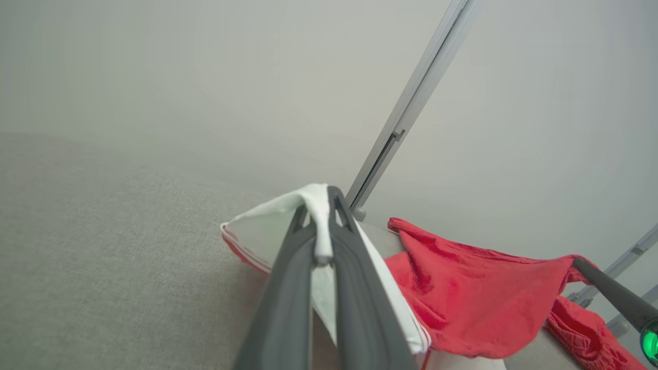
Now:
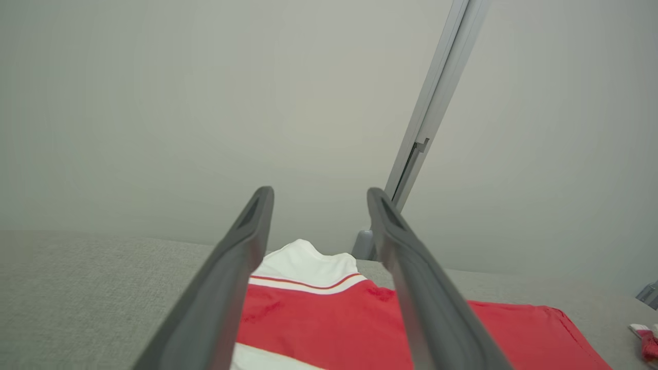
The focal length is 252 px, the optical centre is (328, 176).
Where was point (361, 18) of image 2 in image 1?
[364, 18]
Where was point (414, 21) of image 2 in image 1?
[407, 28]
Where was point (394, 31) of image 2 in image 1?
[389, 34]
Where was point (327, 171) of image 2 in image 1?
[314, 144]
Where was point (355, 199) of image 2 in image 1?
[335, 173]
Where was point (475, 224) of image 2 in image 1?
[432, 213]
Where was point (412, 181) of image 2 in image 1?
[385, 165]
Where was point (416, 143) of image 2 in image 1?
[394, 133]
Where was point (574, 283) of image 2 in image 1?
hidden
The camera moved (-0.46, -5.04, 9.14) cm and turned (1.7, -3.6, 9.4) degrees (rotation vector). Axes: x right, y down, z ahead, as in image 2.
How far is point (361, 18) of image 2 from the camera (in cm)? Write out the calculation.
Match in image 1: (364, 18)
Lens distortion: small
Corrected for the turn = (364, 18) rotated by (-1.7, 3.6, -9.4) degrees = (354, 22)
Disparity in x = 354 - 361 = -7 px, too small to triangulate
Depth by eye ≈ 45.7 cm
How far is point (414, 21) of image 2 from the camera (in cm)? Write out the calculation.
Match in image 1: (407, 28)
Lens distortion: small
Corrected for the turn = (407, 28) rotated by (-1.7, 3.6, -9.4) degrees = (398, 23)
Disparity in x = 398 - 414 = -16 px
Pixels from centre = 398 - 328 = 70 px
Depth = (focal length * move right - pixels from centre * move ahead) / disparity = (252 * (-0.46) - 70 * 9.14) / (-16) = (-115.92 - 639.8) / (-16) = -755.72 / (-16) = 47.2 cm
